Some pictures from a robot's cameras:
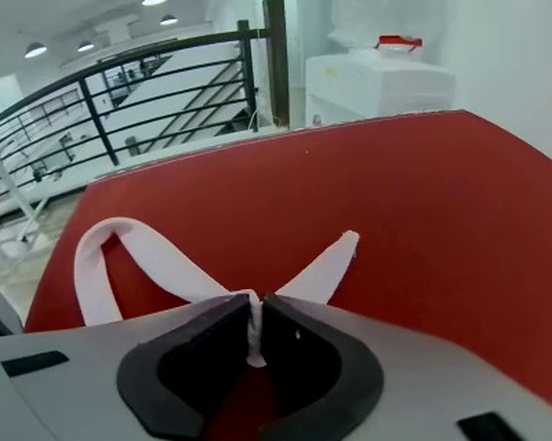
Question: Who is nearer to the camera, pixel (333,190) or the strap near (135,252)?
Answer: strap near (135,252)

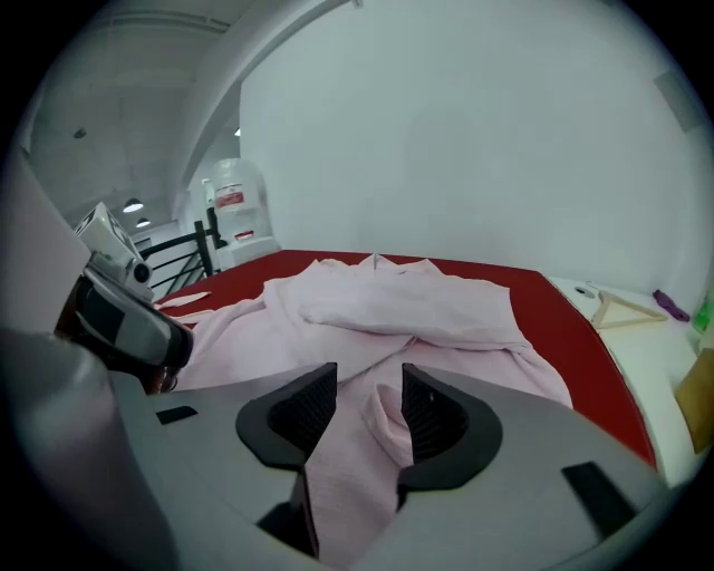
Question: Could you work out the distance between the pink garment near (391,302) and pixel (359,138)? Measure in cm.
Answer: 61.1

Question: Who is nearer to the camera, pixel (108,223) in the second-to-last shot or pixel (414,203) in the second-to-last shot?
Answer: pixel (108,223) in the second-to-last shot

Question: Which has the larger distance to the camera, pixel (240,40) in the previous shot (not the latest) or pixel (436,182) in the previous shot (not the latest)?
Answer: pixel (240,40) in the previous shot (not the latest)

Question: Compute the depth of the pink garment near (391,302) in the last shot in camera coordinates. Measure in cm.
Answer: 29.3

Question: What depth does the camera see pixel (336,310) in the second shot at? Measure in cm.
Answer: 26.7

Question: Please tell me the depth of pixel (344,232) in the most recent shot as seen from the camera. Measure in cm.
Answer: 69.6

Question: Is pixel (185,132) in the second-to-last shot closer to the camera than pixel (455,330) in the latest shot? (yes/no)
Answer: No

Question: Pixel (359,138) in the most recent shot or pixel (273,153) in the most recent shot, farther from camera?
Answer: pixel (273,153) in the most recent shot

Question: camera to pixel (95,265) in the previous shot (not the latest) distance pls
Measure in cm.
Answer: 12.9

